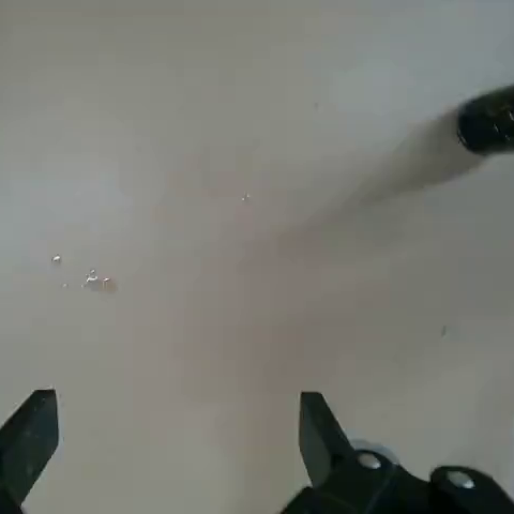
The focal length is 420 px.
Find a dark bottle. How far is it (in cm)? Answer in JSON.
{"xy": [502, 120], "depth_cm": 50.5}
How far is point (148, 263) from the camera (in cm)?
62.6
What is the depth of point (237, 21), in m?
0.562
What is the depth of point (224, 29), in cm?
56.4
